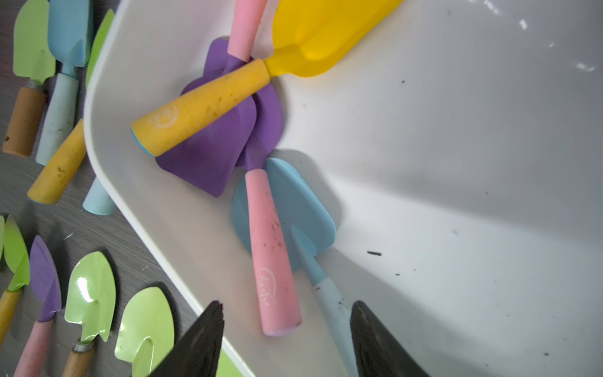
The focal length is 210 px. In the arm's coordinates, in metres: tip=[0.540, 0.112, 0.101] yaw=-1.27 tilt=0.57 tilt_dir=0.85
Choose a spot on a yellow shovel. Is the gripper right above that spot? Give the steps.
Yellow shovel: at (319, 29)
Where the gripper would land: (319, 265)
Gap right in the picture ≈ 0.003 m
Gap up in the picture ≈ 0.153 m
Picture right, in the arm's axes = (cos(yaw), sin(yaw)) = (cos(-1.27), sin(-1.27)) = (0.296, -0.955)
Picture up, in the arm's axes = (-sin(yaw), cos(yaw)) = (0.955, 0.296)
Move = gap right × picture right + gap up × picture up = 0.003 × (0.296, -0.955) + 0.153 × (0.955, 0.296) = (0.147, 0.042) m
Target = tip + move = (0.540, 0.112) + (0.147, 0.042) = (0.687, 0.154) m
Length of the move = √(0.147² + 0.042²) = 0.153 m
Lined up (within 0.02 m)? 0.153 ≥ 0.02, so no
